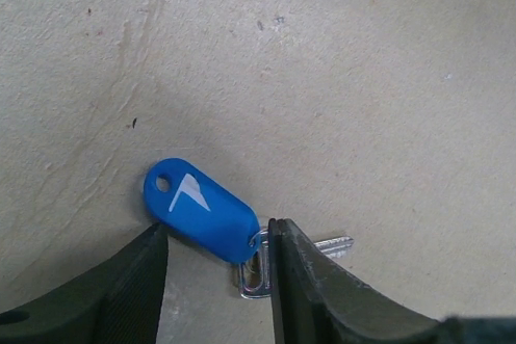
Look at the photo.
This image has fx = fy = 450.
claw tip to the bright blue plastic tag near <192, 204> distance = 0.5 inches
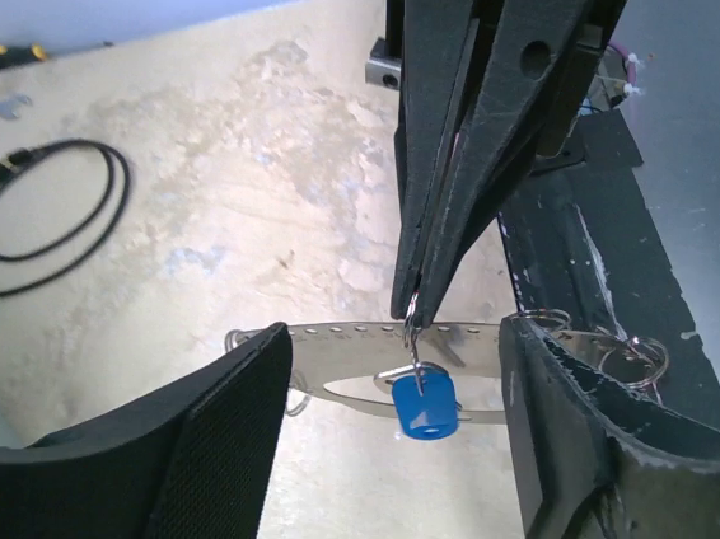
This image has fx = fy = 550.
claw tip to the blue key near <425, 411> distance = 1.4 inches
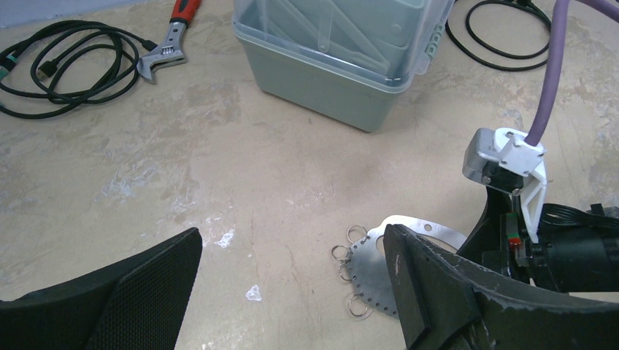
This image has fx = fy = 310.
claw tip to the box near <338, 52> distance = 9.1 inches
